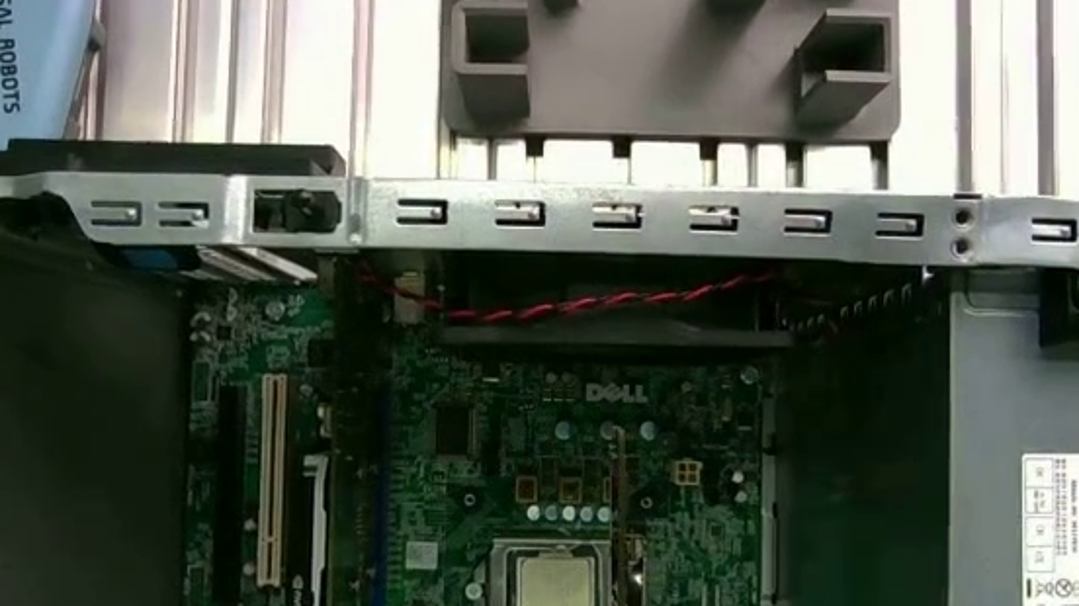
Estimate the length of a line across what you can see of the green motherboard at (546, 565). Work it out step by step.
Real span ≈ 24.2 cm
Edge pixels: (186, 559), (759, 570)
Apparent span = √((759 - 186)² + (570 - 559)²) = 573 px
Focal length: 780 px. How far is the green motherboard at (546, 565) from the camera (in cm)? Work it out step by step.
Distance from the camera = focal length · real span / apparent span = 780 · 24.2 / 573 = 32.9 cm
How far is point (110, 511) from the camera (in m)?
0.269
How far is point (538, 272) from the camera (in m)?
0.191
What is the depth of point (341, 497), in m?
0.262
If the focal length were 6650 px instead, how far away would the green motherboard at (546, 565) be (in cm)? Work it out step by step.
Distance from the camera = focal length · real span / apparent span = 6650 · 24.2 / 573 = 280.9 cm
